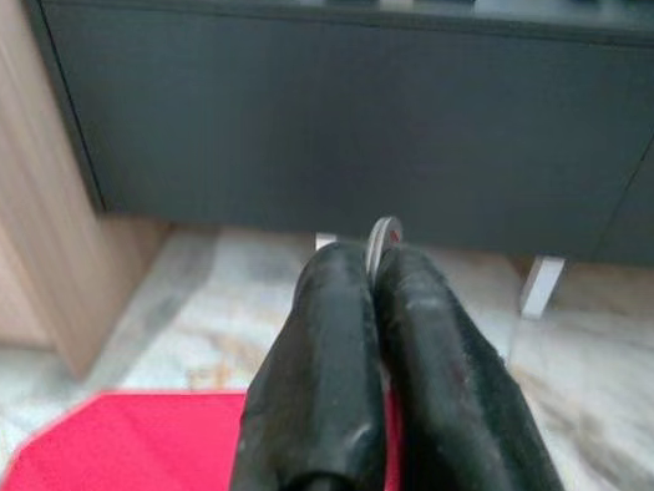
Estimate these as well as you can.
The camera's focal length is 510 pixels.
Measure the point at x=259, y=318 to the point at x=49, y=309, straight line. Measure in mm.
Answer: 347 mm.
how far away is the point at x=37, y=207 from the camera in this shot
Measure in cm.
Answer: 67.1 cm.
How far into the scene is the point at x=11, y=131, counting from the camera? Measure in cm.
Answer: 61.3 cm.
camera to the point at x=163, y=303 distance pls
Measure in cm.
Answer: 95.2 cm.
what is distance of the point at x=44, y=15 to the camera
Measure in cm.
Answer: 60.5 cm.
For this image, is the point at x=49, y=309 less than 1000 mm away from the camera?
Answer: Yes.
